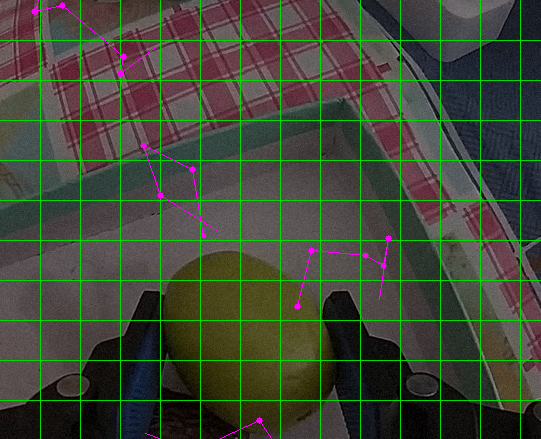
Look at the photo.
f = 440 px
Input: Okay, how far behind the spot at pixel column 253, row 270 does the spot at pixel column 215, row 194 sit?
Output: 1.6 inches.
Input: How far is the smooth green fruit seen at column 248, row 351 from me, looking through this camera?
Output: 3.7 inches.
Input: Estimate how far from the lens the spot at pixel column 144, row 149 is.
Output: 6.0 inches.
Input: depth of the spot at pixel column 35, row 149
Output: 5.9 inches.
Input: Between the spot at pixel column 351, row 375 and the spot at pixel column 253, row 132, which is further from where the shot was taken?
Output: The spot at pixel column 253, row 132.
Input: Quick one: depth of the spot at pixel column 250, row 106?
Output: 6.0 inches.
